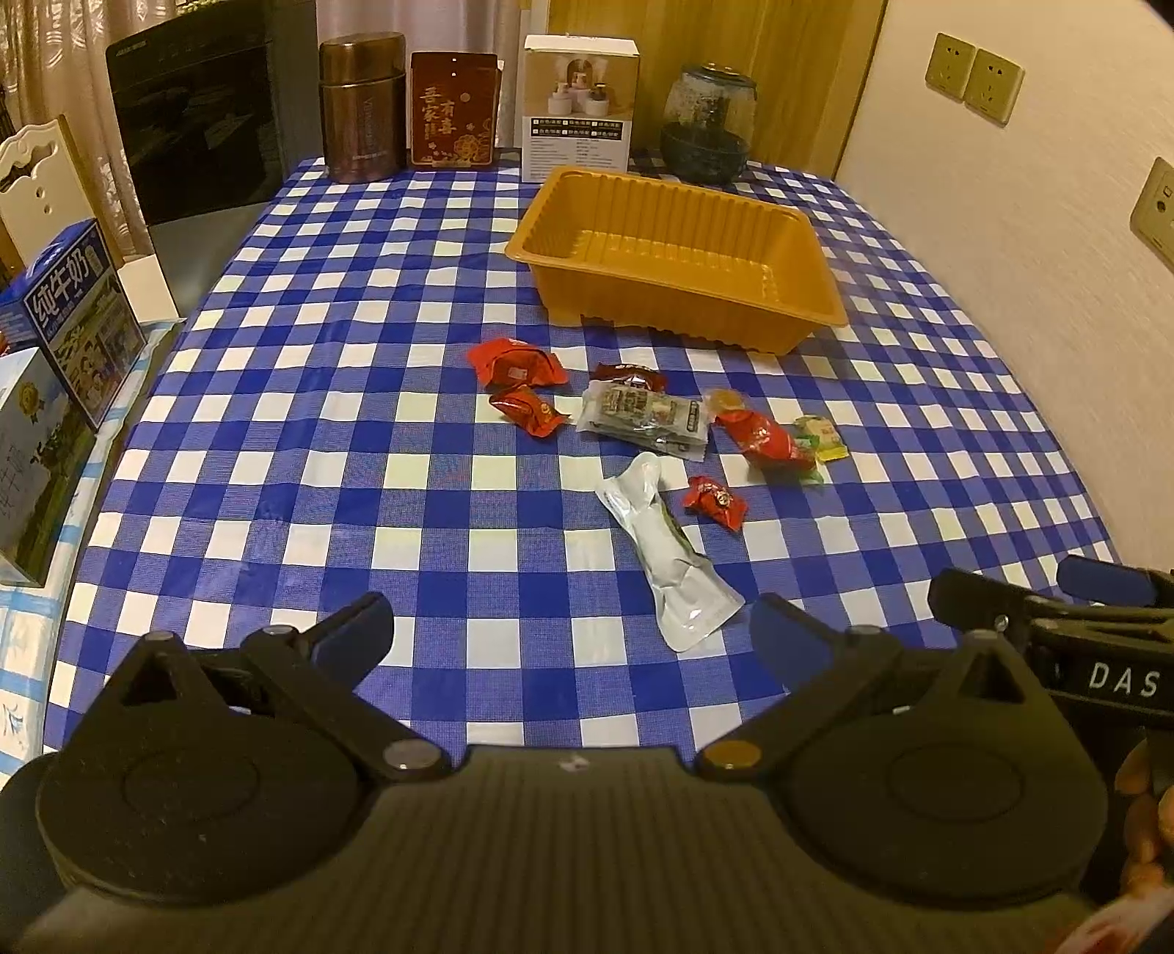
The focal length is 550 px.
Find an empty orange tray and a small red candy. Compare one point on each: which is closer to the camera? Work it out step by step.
Empty orange tray: pixel (800, 250), depth: about 48.0 cm
Small red candy: pixel (716, 501), depth: about 32.5 cm
Depths: 32.5 < 48.0
Closer: small red candy
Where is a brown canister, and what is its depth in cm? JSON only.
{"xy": [362, 107], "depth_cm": 53.2}
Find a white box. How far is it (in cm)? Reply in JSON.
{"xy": [579, 108], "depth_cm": 55.8}
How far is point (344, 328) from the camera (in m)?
0.421
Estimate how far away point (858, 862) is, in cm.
3.8
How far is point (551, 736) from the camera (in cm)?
24.5
